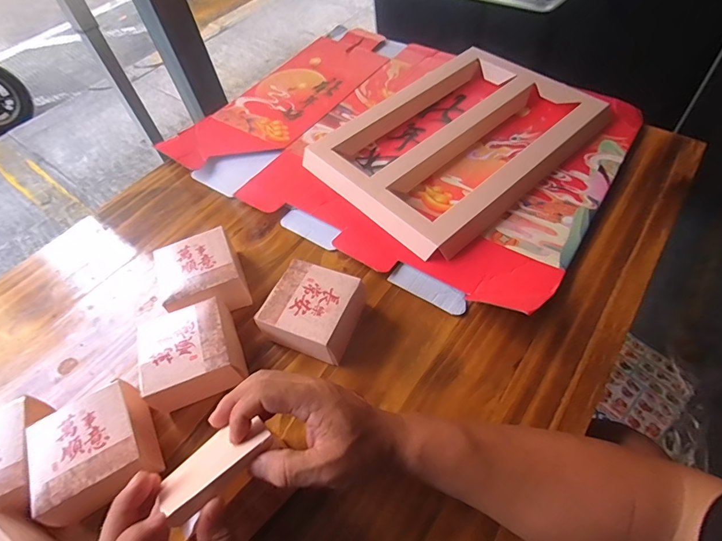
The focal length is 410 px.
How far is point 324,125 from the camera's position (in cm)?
68.8

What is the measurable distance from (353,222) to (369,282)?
0.099 metres

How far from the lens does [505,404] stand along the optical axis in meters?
0.404

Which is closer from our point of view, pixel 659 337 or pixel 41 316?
pixel 41 316

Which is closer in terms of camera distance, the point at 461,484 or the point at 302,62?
the point at 461,484

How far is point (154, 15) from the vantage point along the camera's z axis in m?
0.906

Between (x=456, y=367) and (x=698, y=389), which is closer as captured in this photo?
(x=456, y=367)

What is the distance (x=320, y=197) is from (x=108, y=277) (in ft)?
0.983

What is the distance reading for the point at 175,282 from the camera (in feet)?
1.722

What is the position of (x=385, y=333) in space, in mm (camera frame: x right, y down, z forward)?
(28, 71, 462)

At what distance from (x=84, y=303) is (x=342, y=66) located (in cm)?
60.1

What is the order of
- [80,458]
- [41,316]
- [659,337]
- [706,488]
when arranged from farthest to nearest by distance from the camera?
1. [659,337]
2. [41,316]
3. [80,458]
4. [706,488]

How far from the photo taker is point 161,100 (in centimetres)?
239.6

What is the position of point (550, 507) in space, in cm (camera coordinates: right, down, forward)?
(14.1, 17.6, 29.6)

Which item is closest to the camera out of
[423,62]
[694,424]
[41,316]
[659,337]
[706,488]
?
[706,488]

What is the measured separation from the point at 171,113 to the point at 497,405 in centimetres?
238.7

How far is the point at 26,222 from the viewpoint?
183.2 centimetres

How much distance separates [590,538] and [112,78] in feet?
4.257

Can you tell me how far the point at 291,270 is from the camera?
462 mm

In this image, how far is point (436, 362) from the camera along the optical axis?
434 millimetres

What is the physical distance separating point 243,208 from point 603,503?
52.8 centimetres

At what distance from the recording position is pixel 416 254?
0.505 metres

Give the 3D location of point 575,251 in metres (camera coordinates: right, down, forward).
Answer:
(0.262, -0.023, 0.485)
